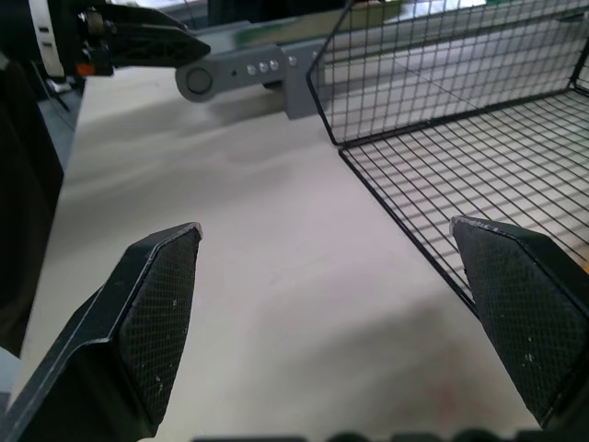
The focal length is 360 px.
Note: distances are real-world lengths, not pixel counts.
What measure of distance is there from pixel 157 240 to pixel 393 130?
0.948 feet

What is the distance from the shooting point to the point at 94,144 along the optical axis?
376 millimetres

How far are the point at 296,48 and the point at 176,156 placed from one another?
149 millimetres

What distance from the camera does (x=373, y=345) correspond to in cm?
17.6

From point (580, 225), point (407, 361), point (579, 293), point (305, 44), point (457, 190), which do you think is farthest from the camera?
point (305, 44)

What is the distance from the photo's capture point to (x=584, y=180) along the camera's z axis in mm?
256

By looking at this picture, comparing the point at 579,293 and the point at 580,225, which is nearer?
the point at 579,293

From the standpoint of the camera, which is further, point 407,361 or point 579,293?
point 407,361

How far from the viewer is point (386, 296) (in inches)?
7.82

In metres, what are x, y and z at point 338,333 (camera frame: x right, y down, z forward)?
(0.024, 0.057, 0.182)

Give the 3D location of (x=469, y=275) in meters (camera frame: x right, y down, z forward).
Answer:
(0.049, 0.015, 0.097)

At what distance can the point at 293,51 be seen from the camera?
0.33m

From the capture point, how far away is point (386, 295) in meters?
0.20

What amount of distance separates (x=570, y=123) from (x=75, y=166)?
45.6 cm

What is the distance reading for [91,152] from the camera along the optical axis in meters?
0.36

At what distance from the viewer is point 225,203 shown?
277 mm

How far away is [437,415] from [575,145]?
0.26 m

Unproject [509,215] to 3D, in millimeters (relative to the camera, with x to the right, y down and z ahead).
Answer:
(146, -4, 239)

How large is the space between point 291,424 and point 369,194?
6.65 inches

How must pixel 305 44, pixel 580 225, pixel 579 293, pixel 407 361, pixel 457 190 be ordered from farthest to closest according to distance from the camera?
1. pixel 305 44
2. pixel 457 190
3. pixel 580 225
4. pixel 407 361
5. pixel 579 293

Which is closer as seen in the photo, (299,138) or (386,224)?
(386,224)

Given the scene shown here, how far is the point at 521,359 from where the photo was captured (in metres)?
0.07

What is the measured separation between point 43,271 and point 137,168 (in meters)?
0.12
